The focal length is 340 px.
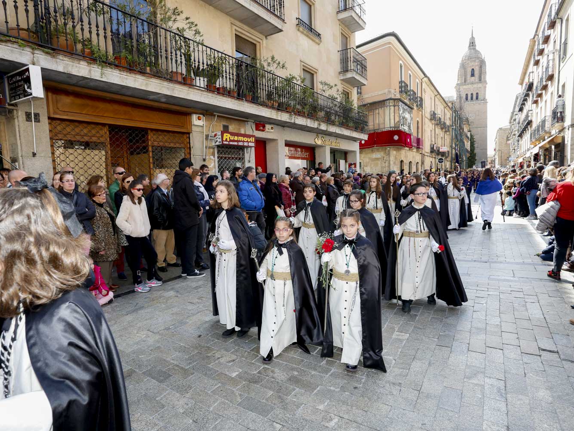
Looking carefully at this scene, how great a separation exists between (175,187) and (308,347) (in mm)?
4134

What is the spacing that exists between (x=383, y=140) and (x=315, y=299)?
25.1 meters

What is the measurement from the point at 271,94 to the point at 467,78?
84522 millimetres

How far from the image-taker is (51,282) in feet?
4.21

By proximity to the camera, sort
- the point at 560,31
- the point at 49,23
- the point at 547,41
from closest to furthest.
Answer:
the point at 49,23, the point at 560,31, the point at 547,41

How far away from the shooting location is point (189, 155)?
396 inches

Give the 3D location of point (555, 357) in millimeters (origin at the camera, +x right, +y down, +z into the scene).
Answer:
(2825, 1492, 3635)

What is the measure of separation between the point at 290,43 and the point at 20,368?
15263 mm

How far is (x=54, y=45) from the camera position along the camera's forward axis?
6.77 metres

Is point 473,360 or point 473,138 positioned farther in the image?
point 473,138

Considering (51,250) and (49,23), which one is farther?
(49,23)

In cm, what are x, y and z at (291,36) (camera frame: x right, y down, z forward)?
(18, -752, 1433)

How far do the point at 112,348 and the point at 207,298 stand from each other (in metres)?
4.35

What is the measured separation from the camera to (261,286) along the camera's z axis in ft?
13.7

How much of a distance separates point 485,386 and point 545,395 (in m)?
0.46

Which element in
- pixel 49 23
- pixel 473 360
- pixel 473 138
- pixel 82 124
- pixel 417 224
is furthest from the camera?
pixel 473 138

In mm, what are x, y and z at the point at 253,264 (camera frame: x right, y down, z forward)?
(-427, 619, 4318)

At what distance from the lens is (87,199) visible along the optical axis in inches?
208

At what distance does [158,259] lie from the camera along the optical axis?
7.32 meters

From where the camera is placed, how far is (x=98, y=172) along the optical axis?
796 centimetres

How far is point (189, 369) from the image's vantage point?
3.53 meters

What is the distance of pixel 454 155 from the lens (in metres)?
51.2

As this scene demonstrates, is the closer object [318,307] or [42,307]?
[42,307]
